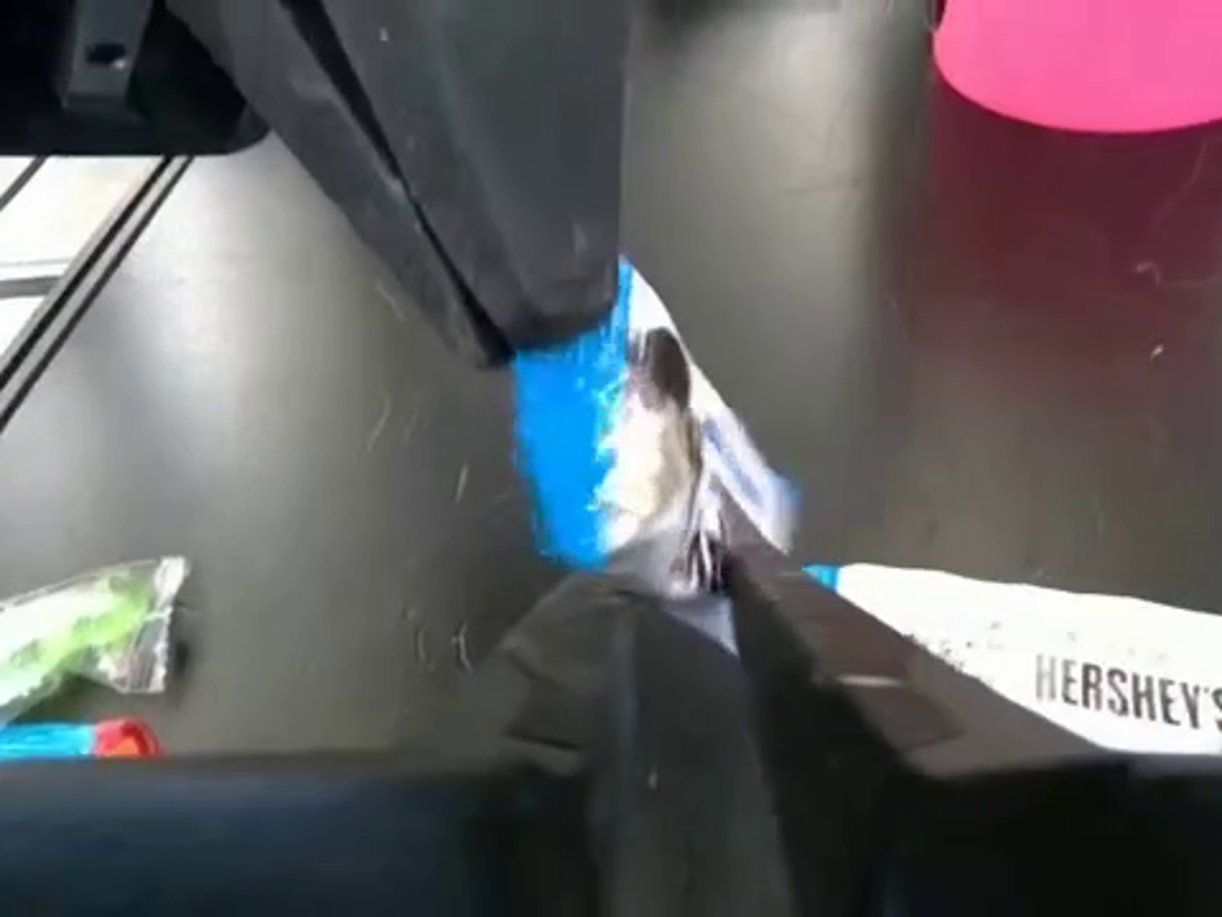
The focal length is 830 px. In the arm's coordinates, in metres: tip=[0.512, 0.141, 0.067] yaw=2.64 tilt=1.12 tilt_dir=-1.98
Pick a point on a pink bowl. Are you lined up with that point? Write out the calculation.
Pink bowl: pixel (1088, 64)
Going straight down, the gripper lands at: (673, 594)
Error right in the picture ≈ 0.131 m
Error up in the picture ≈ 0.186 m
Picture right, in the arm's axes = (cos(yaw), sin(yaw)) = (cos(2.64), sin(2.64)) = (-0.877, 0.481)
Picture up, in the arm's axes = (-sin(yaw), cos(yaw)) = (-0.481, -0.877)
Move = error right * picture right + error up * picture up = 0.131 * (-0.877, 0.481) + 0.186 * (-0.481, -0.877) = (-0.204, -0.100) m
Goal = tip + move = (0.512, 0.141) + (-0.204, -0.100) = (0.308, 0.041) m
Length of the move = sqrt((-0.204)^2 + (-0.100)^2) = 0.227 m
Lined up (within 0.02 m)? 0.227 >= 0.02, so no
